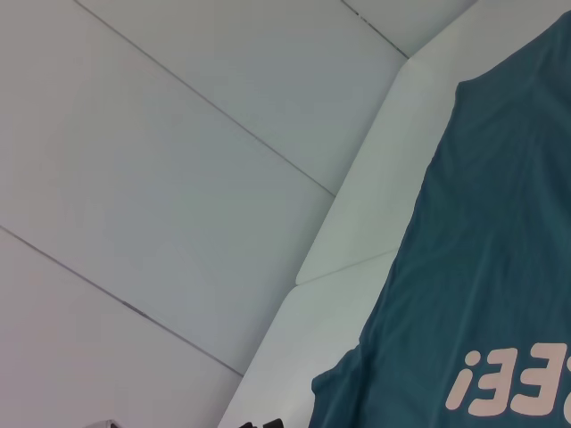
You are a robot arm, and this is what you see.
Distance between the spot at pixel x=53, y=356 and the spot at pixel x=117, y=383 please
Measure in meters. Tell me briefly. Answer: ~0.106 m
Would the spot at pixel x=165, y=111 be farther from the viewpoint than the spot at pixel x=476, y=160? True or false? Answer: true
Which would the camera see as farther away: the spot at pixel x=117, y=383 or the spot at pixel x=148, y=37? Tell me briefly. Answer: The spot at pixel x=148, y=37 is the more distant one.
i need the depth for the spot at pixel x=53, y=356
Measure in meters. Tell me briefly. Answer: Close to 0.827 m.
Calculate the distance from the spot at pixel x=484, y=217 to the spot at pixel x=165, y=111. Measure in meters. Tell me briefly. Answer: Close to 0.633 m.
